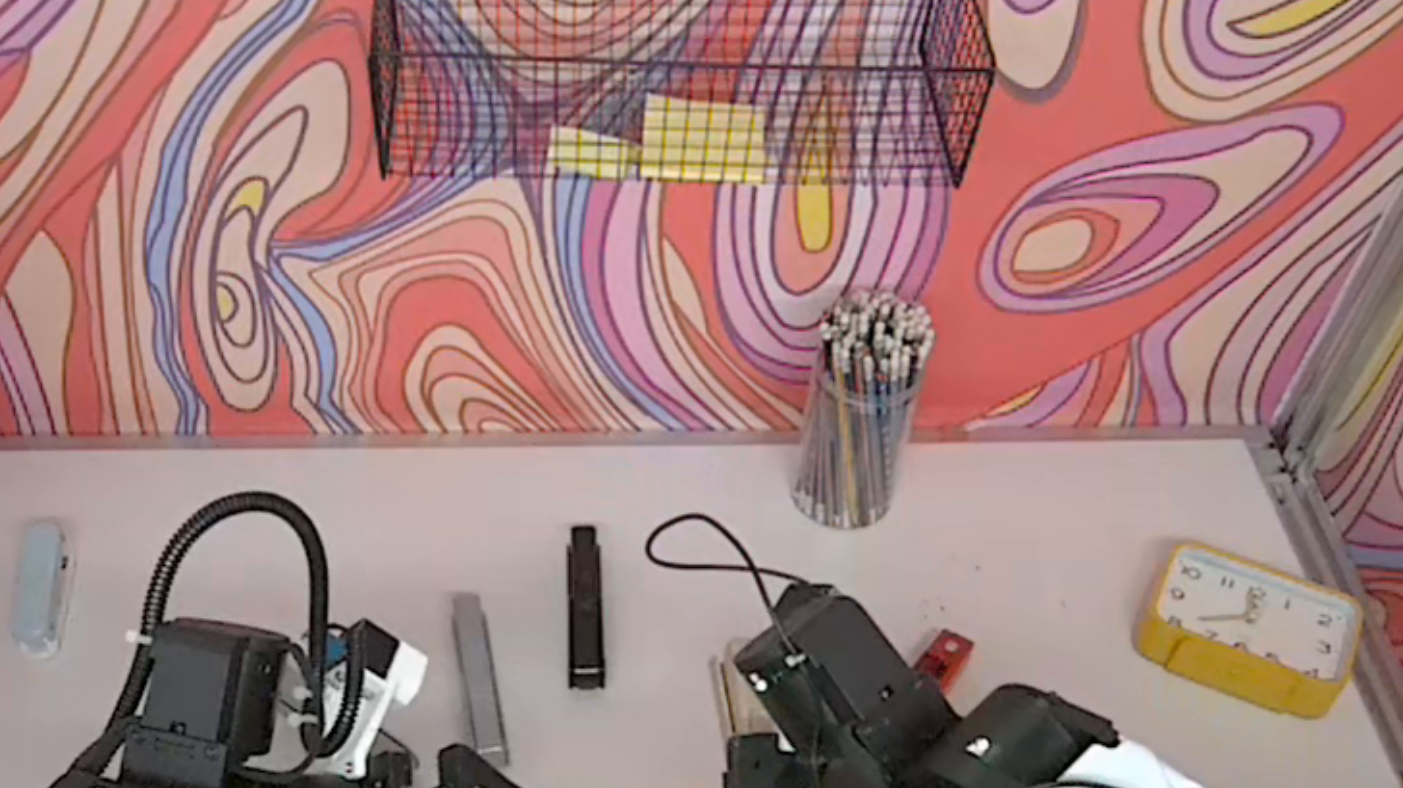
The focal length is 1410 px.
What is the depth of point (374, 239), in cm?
111.8
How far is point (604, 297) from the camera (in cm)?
116.8
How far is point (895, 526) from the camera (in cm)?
117.5
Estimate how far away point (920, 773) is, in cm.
59.2
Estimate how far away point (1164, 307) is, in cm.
117.6
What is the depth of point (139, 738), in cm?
65.5
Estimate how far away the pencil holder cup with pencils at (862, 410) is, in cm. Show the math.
Edges: (835, 534), (888, 287)
Physical size ≈ 20.8 cm
Size in the image = √((888 - 835)² + (534 - 287)²) = 253 px
Distance from the camera = focal length · physical size / size in the image = 1410 · 20.8 / 253 = 115.9 cm
